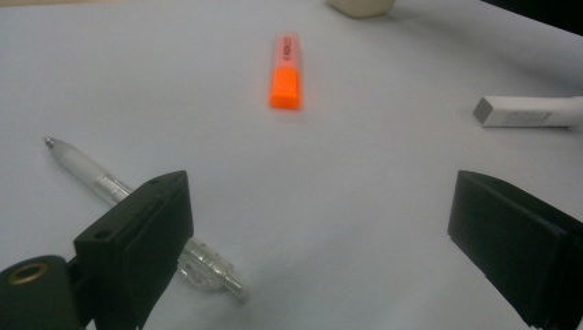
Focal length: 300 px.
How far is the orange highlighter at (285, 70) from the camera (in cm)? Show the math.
Real size ≈ 2.2 cm
Edges: (272, 70), (299, 70)
Size in pixels = 299 - 272 = 27 px
Distance = focal length * real size / size in pixels = 300 * 2.2 / 27 = 24.4 cm
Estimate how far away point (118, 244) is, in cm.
5.7
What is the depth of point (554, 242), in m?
0.059
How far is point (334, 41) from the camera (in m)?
0.331
